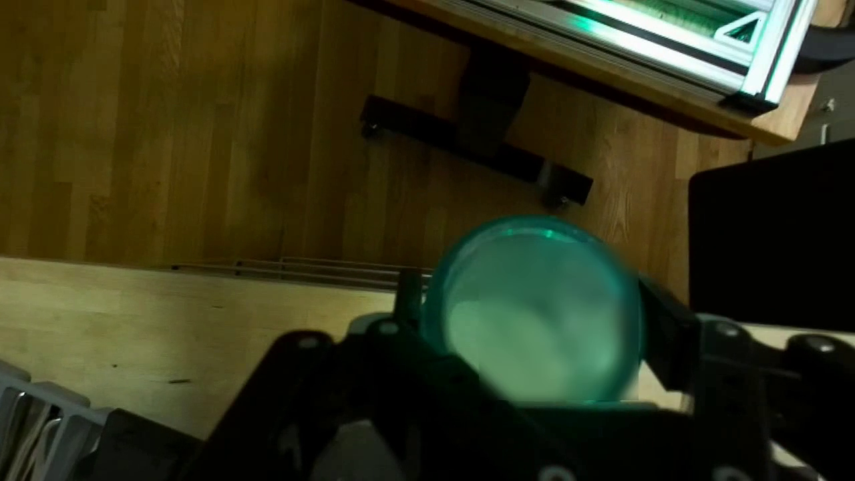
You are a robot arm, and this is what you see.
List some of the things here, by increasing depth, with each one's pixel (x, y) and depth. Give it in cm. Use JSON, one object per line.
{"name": "aluminum frame", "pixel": [711, 67], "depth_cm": 45.4}
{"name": "wooden desk", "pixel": [782, 125], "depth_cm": 48.4}
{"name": "wooden desk", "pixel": [172, 349], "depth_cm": 48.6}

